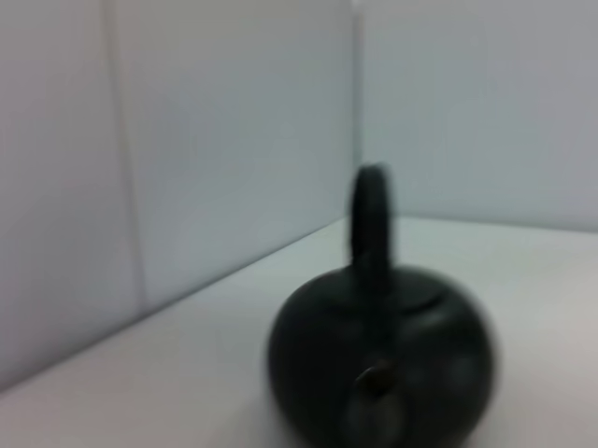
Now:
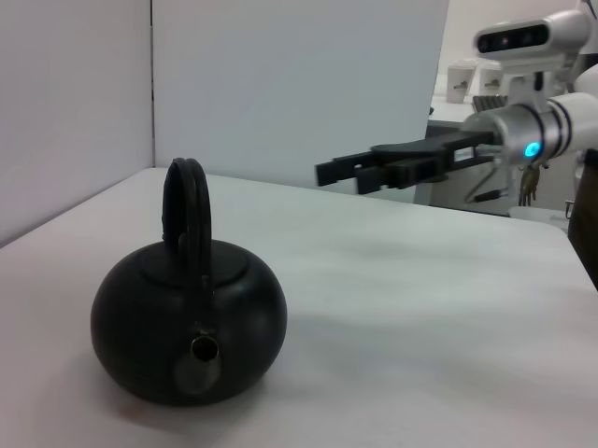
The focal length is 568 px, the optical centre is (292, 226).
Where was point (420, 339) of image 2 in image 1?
out of view
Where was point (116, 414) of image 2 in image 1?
out of view
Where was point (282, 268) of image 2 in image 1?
[496, 317]
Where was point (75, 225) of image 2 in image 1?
[271, 269]
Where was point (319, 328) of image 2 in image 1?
[547, 389]
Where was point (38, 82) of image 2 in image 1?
[241, 129]
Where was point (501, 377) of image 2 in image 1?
out of view
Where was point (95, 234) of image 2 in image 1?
[289, 277]
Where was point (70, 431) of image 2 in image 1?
out of view
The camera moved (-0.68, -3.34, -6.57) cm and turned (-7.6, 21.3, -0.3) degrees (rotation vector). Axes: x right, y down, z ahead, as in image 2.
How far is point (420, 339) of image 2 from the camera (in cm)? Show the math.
Same point in image 1: out of view, so can't triangulate
Estimated depth: about 47.9 cm
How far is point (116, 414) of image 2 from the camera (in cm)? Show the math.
Same point in image 1: out of view, so can't triangulate
Estimated depth: about 37.2 cm
